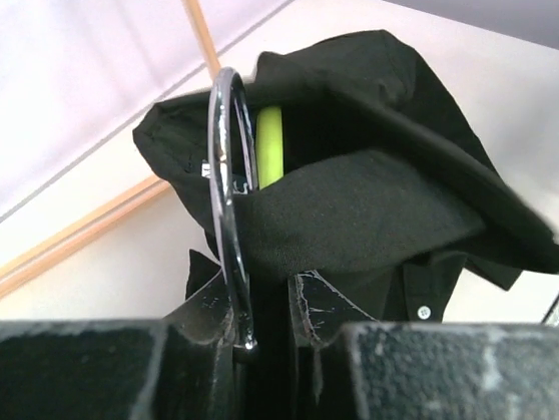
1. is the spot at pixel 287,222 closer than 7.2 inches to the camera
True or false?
True.
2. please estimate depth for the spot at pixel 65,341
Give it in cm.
About 3.3 centimetres.
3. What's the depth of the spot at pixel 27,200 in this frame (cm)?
About 67.9 centimetres.
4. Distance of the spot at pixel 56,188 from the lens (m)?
About 0.683 metres.
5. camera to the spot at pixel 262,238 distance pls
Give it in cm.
About 11.1 centimetres.
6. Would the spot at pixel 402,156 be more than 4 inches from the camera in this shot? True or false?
True.
